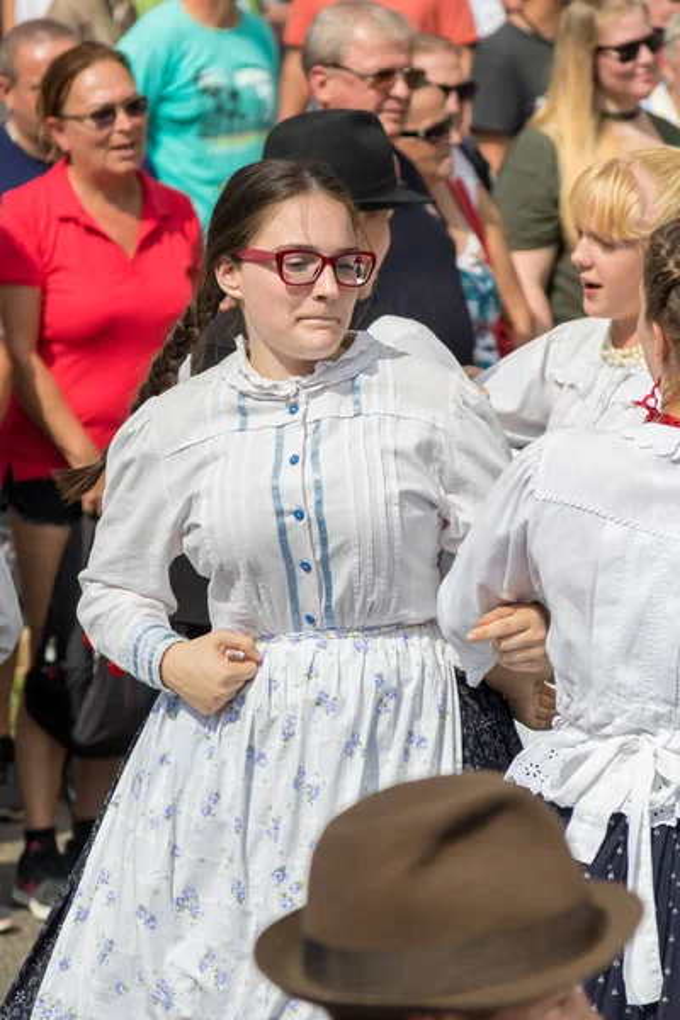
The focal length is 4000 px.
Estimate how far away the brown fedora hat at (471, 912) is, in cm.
348.8
